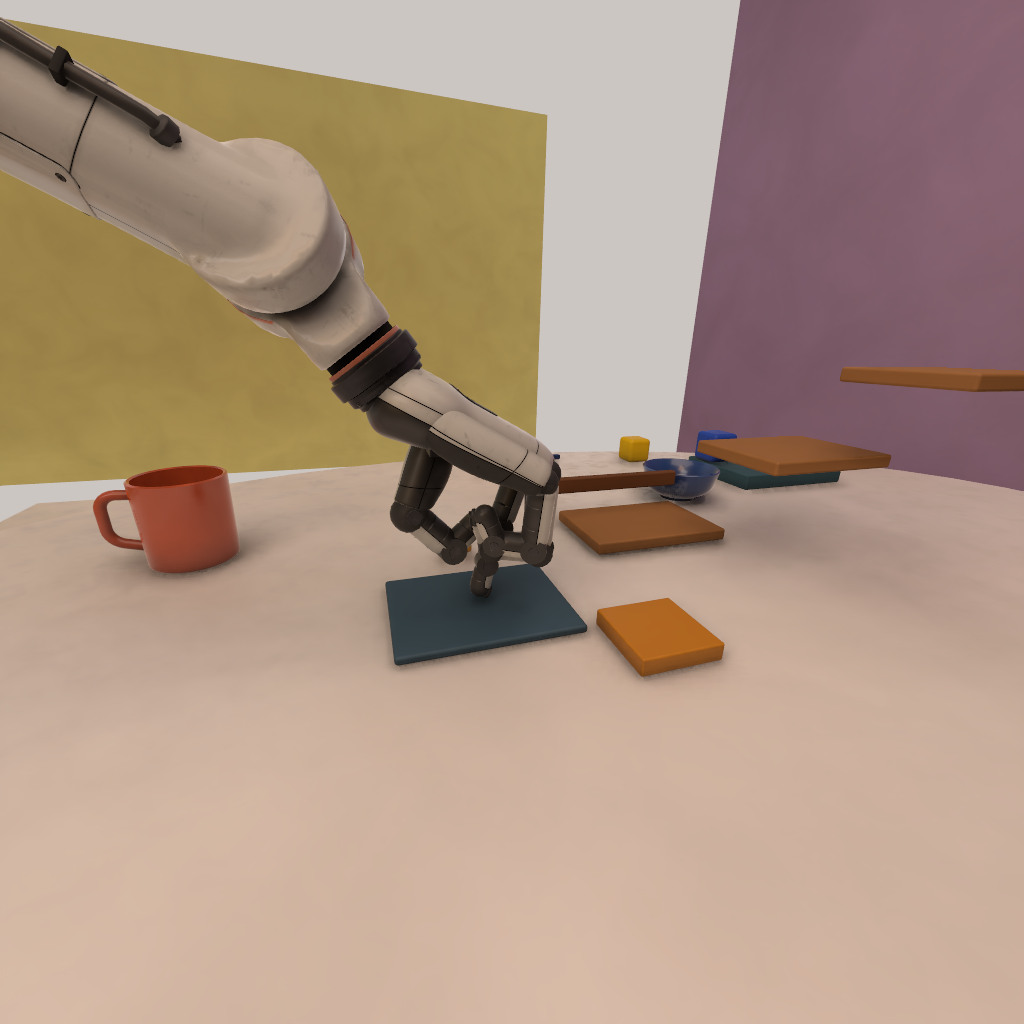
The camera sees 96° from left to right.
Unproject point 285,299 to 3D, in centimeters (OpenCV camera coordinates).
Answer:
(-12.8, -12.0, 25.8)

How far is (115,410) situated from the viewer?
3.349 metres

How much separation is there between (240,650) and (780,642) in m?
0.443

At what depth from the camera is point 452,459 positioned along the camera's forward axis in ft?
0.995

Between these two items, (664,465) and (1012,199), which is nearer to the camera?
(664,465)

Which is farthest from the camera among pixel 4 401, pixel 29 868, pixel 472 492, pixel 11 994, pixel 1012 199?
pixel 4 401

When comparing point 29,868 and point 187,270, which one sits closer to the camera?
point 29,868

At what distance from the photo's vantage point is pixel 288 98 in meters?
3.074

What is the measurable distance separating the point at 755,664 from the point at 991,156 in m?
1.517

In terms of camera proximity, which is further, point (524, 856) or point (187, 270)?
point (187, 270)

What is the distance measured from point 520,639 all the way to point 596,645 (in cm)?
6.3

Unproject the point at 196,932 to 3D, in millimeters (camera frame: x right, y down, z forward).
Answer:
(-131, 174, 190)

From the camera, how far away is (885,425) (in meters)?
1.347

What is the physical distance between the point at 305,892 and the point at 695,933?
17.0 cm

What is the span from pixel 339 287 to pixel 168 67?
4212 mm

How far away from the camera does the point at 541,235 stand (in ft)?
12.570

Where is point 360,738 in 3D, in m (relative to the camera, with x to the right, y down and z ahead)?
(-0.094, 0.141, 0.285)

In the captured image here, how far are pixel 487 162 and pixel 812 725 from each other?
4324mm

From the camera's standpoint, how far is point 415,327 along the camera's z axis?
3.772 metres

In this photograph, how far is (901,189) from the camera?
1.257m

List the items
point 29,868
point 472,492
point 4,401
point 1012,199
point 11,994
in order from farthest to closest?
point 4,401, point 1012,199, point 472,492, point 29,868, point 11,994

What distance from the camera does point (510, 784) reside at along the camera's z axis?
0.257m

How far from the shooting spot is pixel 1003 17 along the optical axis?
3.407 feet
